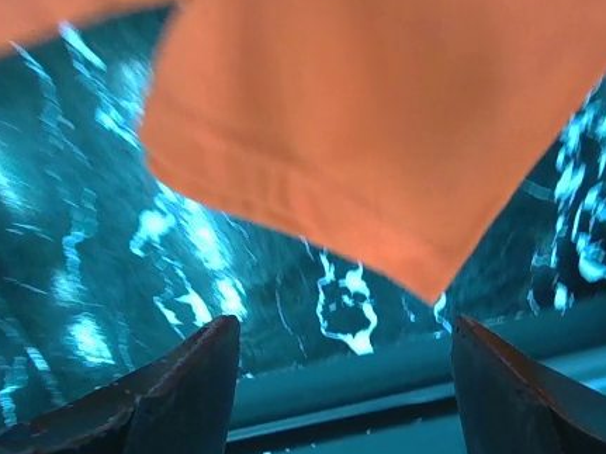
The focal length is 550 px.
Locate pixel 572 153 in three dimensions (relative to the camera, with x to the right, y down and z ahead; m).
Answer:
(0.097, -0.026, 0.192)

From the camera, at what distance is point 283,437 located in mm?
254

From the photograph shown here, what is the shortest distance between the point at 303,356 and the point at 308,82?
11.5 centimetres

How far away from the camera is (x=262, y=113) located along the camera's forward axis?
0.187 m

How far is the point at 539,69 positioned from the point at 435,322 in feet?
0.345

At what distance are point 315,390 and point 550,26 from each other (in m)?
0.170

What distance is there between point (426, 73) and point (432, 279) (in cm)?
7.5

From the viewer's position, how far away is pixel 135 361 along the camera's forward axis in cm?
24.1

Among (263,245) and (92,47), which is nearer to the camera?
(92,47)

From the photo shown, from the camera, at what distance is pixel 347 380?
0.238 m

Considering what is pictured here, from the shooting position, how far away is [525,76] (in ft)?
0.588

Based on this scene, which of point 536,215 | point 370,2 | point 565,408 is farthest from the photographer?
point 536,215

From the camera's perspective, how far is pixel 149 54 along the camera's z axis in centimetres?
19.2

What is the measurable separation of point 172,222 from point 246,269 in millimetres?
33

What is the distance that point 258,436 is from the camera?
25.5 cm

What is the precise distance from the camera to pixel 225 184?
199 mm

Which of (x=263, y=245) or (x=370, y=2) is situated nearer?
(x=370, y=2)

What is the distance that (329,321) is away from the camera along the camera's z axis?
0.227 m

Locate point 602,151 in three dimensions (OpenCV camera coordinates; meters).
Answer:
(0.108, -0.028, 0.191)

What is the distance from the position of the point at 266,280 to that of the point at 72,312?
83 mm

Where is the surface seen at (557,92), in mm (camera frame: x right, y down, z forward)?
(86, -45, 181)

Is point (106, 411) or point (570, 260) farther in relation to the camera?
point (570, 260)

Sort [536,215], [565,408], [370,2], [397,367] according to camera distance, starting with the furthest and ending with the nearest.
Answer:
[397,367], [536,215], [370,2], [565,408]
